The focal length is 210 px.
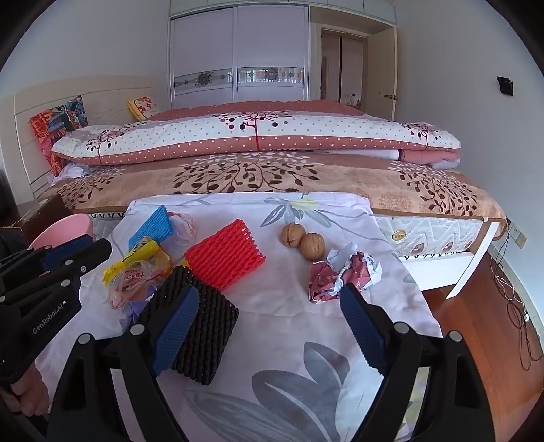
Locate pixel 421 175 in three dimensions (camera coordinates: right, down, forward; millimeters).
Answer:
(476, -177, 520)

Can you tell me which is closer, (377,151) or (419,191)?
(419,191)

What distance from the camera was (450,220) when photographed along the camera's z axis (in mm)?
447

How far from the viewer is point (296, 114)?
0.598 metres

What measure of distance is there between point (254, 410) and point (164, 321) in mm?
123

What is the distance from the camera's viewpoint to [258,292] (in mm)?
236

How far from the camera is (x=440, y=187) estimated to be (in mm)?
479

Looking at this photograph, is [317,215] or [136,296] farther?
[317,215]

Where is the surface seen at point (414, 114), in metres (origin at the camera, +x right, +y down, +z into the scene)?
(1.601, -1.289, 1.638)

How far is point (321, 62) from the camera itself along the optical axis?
2.480 meters

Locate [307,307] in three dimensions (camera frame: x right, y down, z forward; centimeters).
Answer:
(4.0, 8.4, 21.6)

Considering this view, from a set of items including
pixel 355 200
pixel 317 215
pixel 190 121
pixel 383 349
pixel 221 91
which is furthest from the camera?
pixel 221 91

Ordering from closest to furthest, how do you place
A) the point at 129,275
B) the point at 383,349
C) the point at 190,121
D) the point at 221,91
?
the point at 383,349, the point at 129,275, the point at 190,121, the point at 221,91

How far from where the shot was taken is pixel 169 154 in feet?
1.944

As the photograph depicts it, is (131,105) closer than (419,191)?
No

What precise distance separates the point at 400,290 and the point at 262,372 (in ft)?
0.609

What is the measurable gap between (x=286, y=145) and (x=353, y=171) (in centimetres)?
21.5

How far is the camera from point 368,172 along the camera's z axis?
1.687ft

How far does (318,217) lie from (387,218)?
0.236 m

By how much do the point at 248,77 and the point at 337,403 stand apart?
274.2 cm

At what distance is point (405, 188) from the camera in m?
0.462

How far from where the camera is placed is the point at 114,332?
0.559ft

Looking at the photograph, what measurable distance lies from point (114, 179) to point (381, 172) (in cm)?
81.1
